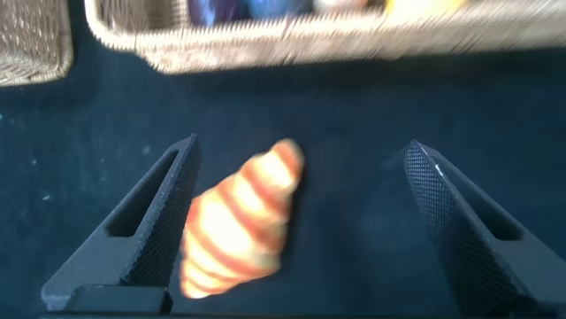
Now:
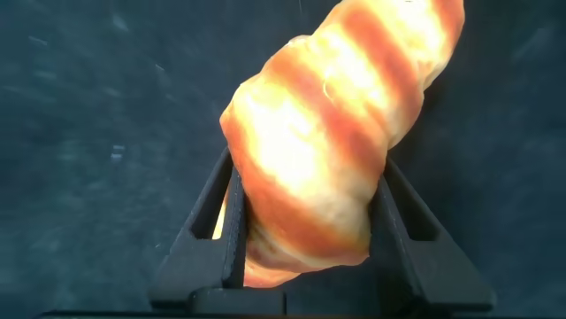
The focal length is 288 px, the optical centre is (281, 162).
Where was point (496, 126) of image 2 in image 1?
[384, 210]
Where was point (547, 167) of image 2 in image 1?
[426, 239]
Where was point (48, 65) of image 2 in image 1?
[105, 173]
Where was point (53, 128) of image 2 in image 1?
[103, 210]
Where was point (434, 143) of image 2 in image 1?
[343, 221]
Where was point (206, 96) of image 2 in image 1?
[195, 190]
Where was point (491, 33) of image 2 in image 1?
[370, 151]
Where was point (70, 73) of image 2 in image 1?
[116, 177]
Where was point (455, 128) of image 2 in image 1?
[356, 211]
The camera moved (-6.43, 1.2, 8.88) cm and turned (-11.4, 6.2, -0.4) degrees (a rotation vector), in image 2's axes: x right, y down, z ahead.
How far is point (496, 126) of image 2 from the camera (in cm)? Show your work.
Match in image 1: (384, 210)
Lens distortion: small
With the camera's turn undone = (384, 210) rotated by (11.4, -6.2, 0.4) degrees = (349, 152)
Disparity in x = 349 − 496 = -147 px
Pixels from centre = 349 − 281 = 68 px
Depth = (focal length × move right − pixels from centre × move ahead) ÷ disparity = (288 × (-6.43) − 68 × 8.88) ÷ (-147) = (-1851.84 − 603.84) ÷ (-147) = -2455.68 ÷ (-147) = 16.7 cm
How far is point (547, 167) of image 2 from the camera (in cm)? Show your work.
Match in image 1: (426, 239)
Lens distortion: small
With the camera's turn undone = (426, 239) rotated by (11.4, -6.2, 0.4) degrees = (385, 179)
Disparity in x = 385 − 547 = -162 px
Pixels from centre = 385 − 281 = 104 px
Depth = (focal length × move right − pixels from centre × move ahead) ÷ disparity = (288 × (-6.43) − 104 × 8.88) ÷ (-162) = (-1851.84 − 923.52) ÷ (-162) = -2775.36 ÷ (-162) = 17.1 cm
